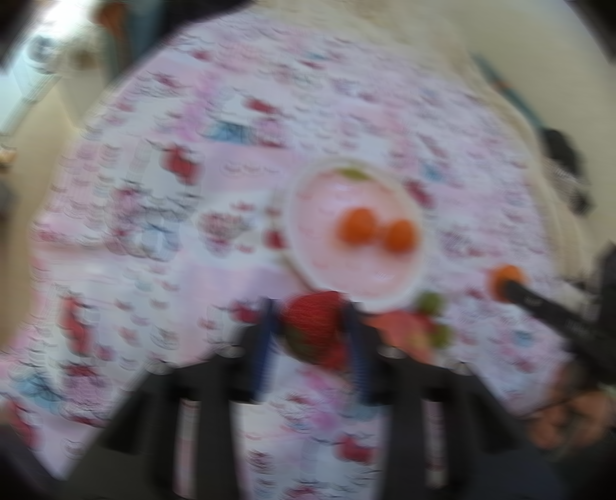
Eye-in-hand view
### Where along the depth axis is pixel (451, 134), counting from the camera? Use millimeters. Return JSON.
{"value_mm": 440}

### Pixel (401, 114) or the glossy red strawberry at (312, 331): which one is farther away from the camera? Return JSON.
{"value": "pixel (401, 114)"}

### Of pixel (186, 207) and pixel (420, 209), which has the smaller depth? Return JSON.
{"value": "pixel (186, 207)"}

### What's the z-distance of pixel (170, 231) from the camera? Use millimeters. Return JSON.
{"value_mm": 211}

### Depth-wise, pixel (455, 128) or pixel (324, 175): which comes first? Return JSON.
{"value": "pixel (324, 175)"}

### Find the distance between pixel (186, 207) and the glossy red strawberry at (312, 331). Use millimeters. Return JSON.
{"value_mm": 197}

